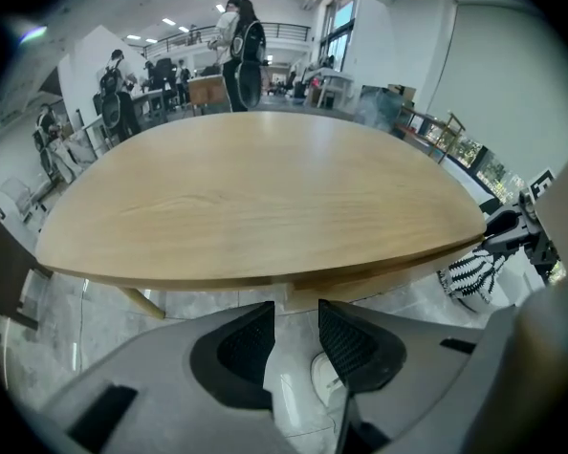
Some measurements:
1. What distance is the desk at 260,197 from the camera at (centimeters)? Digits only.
10
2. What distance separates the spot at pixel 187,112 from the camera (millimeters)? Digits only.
1780
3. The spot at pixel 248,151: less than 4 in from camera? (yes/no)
No
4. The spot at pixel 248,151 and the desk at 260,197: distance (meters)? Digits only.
0.09
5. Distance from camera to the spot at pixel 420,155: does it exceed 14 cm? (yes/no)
Yes
